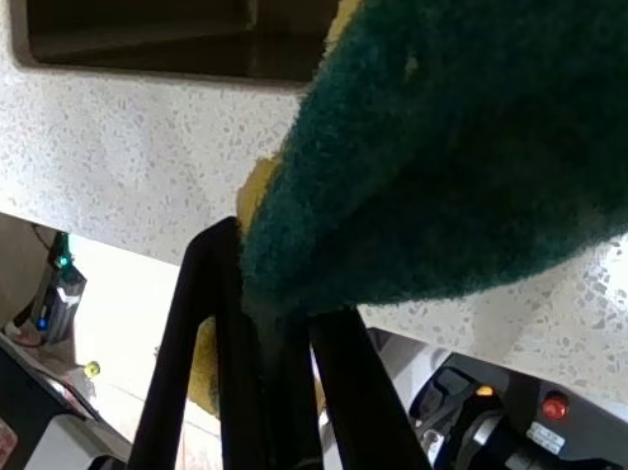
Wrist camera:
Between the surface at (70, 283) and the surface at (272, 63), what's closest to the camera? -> the surface at (272, 63)
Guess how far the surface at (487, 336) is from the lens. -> 13 in
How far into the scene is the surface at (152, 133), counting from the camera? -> 17 in
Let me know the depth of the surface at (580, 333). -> 13 in
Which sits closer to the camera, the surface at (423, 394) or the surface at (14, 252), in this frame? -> the surface at (423, 394)
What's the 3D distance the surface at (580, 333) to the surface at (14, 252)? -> 73 in
